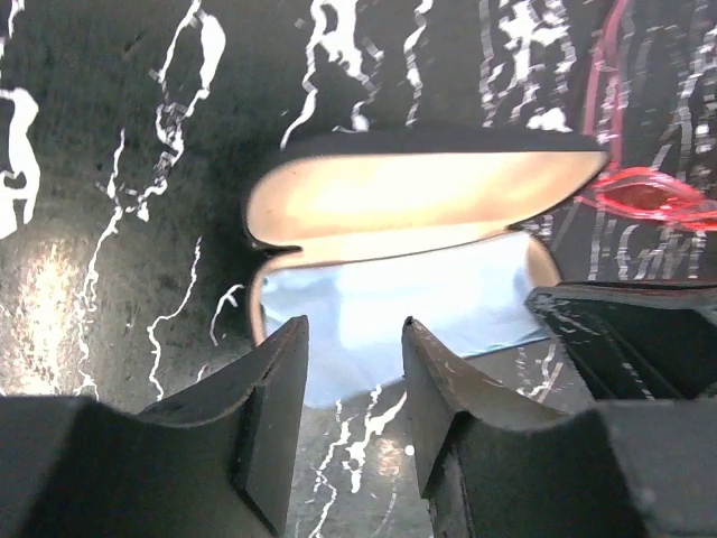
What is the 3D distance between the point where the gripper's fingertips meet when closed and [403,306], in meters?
0.061

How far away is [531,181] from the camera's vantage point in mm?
202

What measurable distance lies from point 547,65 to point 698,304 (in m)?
0.160

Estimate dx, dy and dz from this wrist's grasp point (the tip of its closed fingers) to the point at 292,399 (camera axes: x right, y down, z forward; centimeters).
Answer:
(-1.6, 1.4, -3.3)

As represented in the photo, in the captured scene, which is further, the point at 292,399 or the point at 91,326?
the point at 91,326

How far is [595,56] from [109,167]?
0.264 metres

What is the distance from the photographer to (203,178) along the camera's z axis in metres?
0.178

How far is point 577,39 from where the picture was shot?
246 millimetres

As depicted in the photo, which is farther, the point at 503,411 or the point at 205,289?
the point at 205,289

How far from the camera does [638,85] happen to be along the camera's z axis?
268 mm

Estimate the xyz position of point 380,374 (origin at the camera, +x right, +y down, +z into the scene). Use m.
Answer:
(0.010, 0.048, 0.207)

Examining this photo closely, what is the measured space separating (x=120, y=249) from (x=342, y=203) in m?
0.089

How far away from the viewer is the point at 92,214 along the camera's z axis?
16.4cm

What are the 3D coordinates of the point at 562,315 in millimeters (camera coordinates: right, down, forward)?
(89, 19, 191)

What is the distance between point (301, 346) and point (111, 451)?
0.315ft

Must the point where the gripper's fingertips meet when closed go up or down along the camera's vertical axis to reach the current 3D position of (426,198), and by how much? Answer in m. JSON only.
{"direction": "up", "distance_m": 0.052}

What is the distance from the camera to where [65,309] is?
16.4 cm

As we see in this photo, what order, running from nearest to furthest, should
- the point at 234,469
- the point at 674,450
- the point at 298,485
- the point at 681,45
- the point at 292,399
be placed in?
1. the point at 674,450
2. the point at 234,469
3. the point at 292,399
4. the point at 298,485
5. the point at 681,45

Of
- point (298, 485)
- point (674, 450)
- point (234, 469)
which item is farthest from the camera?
point (298, 485)

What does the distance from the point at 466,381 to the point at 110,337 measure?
14.4cm

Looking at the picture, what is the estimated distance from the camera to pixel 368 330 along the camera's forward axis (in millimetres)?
201

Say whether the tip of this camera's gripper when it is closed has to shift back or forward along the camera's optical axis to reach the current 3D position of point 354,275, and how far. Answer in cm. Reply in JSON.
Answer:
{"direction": "forward", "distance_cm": 5.0}

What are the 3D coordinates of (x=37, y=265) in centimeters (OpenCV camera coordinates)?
(-11.9, -0.3, 15.9)

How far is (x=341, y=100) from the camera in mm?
197

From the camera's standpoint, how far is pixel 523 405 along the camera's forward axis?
0.078 metres

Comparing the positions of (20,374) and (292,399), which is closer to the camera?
(292,399)

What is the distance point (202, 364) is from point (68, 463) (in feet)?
0.523
